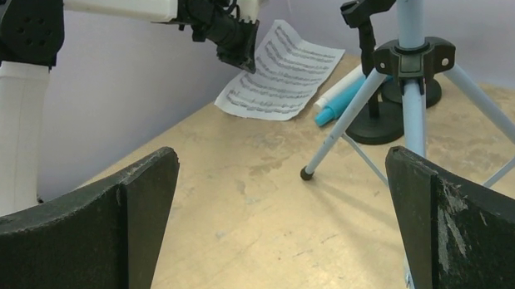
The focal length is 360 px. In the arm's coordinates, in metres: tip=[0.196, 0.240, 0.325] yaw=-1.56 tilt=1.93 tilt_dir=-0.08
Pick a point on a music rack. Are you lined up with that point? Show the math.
Music rack: pixel (408, 77)
Spot straight below the gripper: below the picture
Error right in the picture ≈ 0.085 m
Error up in the picture ≈ 0.123 m
Picture right, in the arm's axes = (cos(yaw), sin(yaw)) = (cos(-1.56), sin(-1.56)) = (0.011, -1.000)
Picture up, in the arm's axes = (-sin(yaw), cos(yaw)) = (1.000, 0.011)
Move = error right · picture right + error up · picture up = 0.085 · (0.011, -1.000) + 0.123 · (1.000, 0.011) = (0.124, -0.084) m
New position = tip + move = (0.196, 0.240) + (0.124, -0.084) = (0.320, 0.156) m
Distance to move = √(0.124² + (-0.084)²) = 0.150 m
Lined up (within 0.02 m)? 0.150 ≥ 0.02, so no
